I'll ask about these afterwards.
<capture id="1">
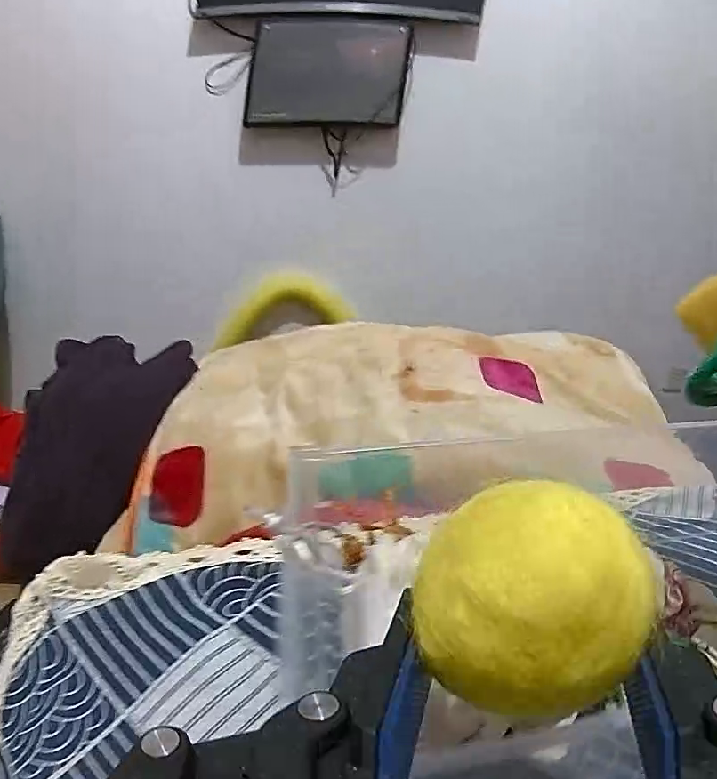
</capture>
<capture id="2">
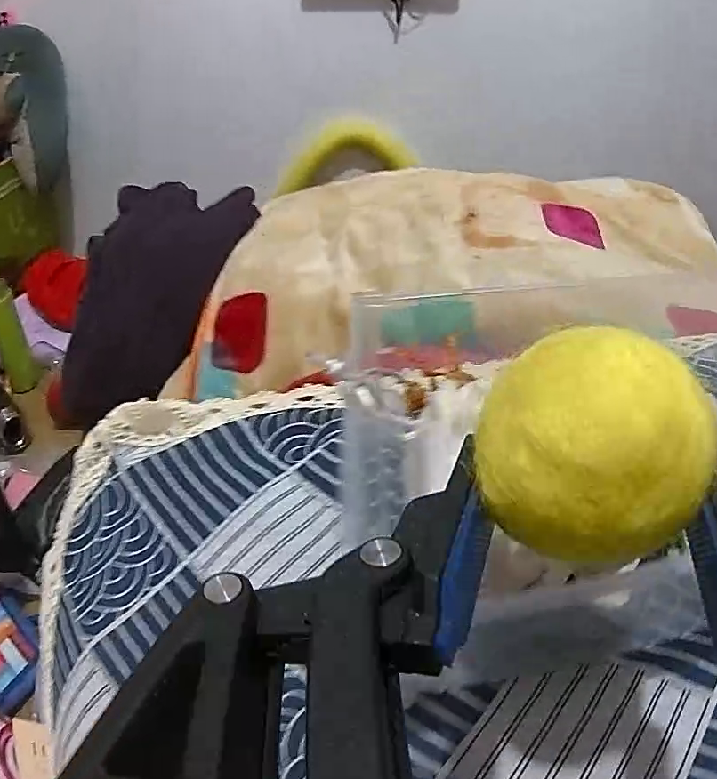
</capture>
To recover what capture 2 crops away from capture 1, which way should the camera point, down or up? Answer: up
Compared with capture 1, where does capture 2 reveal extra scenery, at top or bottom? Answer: bottom
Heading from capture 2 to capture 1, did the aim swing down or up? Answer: up
